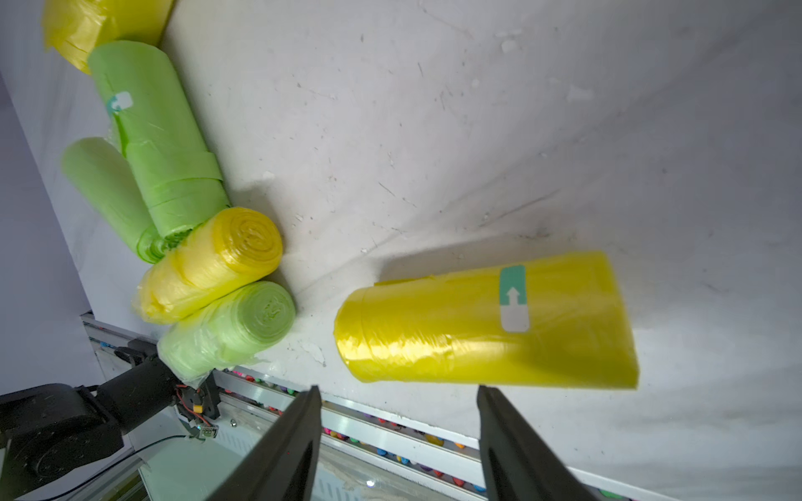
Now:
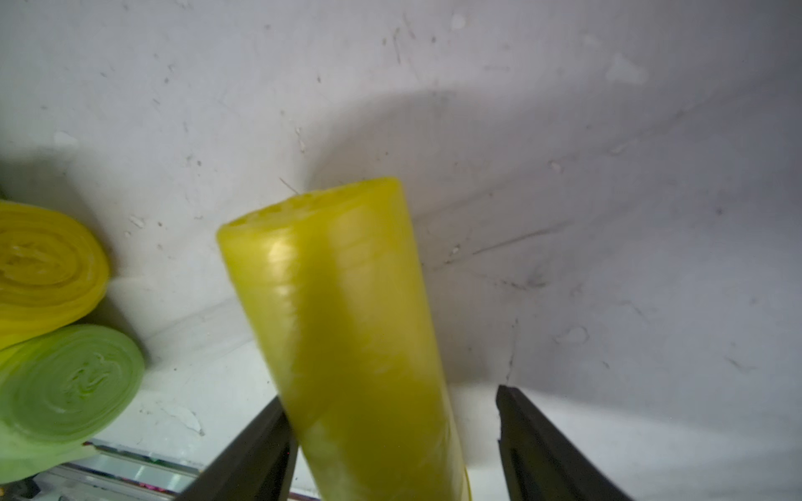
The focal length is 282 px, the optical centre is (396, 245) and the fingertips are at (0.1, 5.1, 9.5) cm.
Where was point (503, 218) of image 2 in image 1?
[514, 192]
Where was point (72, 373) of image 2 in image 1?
[265, 305]
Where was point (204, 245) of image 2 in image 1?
[334, 228]
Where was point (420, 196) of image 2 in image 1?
[461, 184]
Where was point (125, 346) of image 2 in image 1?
[287, 296]
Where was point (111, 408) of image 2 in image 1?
[281, 330]
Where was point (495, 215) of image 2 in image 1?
[509, 190]
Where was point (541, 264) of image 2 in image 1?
[544, 221]
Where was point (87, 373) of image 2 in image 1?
[271, 306]
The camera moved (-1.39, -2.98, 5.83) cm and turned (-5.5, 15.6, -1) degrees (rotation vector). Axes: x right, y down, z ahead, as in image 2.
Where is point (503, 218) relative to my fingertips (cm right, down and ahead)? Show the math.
Match in image 1: (514, 192)
Lens distortion: small
Without the rotation = (514, 192) rotated by (5.5, -15.6, 1) degrees = (434, 169)
Disparity in x = 434 - 503 = -69 px
Pixels from centre = 434 - 396 = 38 px
Depth = (focal length · move right - pixels from centre · move ahead) / disparity = (282 · (-1.39) - 38 · 5.83) / (-69) = (-391.98 - 221.54) / (-69) = -613.52 / (-69) = 8.9 cm
Right of the camera = (x - centre x) · depth / focal length = (503 - 396) · 8.9 / 282 = 3.4 cm
Down from the camera = (y - centre y) · depth / focal length = (218 - 245) · 8.9 / 282 = -0.9 cm
From the fingertips = (right, down, depth) - fingertips = (3.4, -0.9, 8.9) - (0.1, 5.1, 9.5) = (3.3, -6.0, -0.6) cm
Between the fingers? no
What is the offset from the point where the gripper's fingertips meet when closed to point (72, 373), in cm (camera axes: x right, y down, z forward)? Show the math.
Match in image 1: (265, 305)
Lens distortion: small
Without the rotation = (265, 305) rotated by (5.5, -15.6, 1) degrees = (158, 282)
Disparity in y = 282 - 373 = -91 px
Pixels from centre = 282 - 245 = 37 px
Depth = (focal length · move down - pixels from centre · move ahead) / disparity = (282 · (-2.98) - 37 · 5.83) / (-91) = (-840.36 - 215.71) / (-91) = -1056.07 / (-91) = 11.6 cm
Right of the camera ≈ -13.4 cm
Down from the camera ≈ 4.9 cm
From the fingertips = (right, down, depth) - fingertips = (-13.4, 4.9, 11.6) - (0.1, 5.1, 9.5) = (-13.5, -0.2, 2.1) cm
Between the fingers? no
